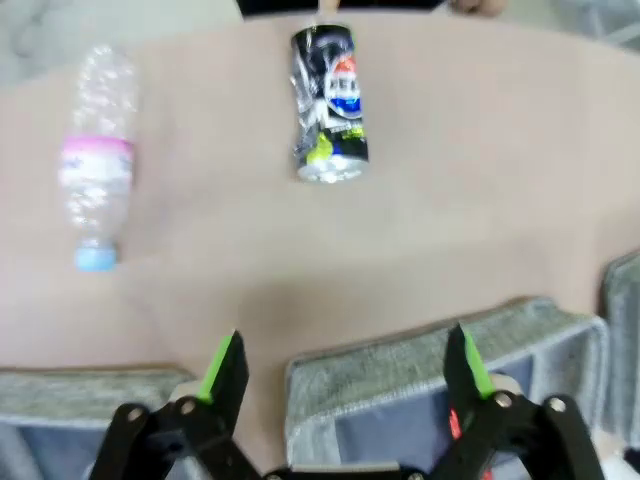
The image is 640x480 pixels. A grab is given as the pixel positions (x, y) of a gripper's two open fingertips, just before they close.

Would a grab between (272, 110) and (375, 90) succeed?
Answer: Yes

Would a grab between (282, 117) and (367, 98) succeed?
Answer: Yes

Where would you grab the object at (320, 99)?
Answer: [[287, 110], [365, 105]]

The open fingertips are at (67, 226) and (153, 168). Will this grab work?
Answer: Yes

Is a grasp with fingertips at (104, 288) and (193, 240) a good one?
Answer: No

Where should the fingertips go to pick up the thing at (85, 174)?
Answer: [[58, 167], [151, 125]]

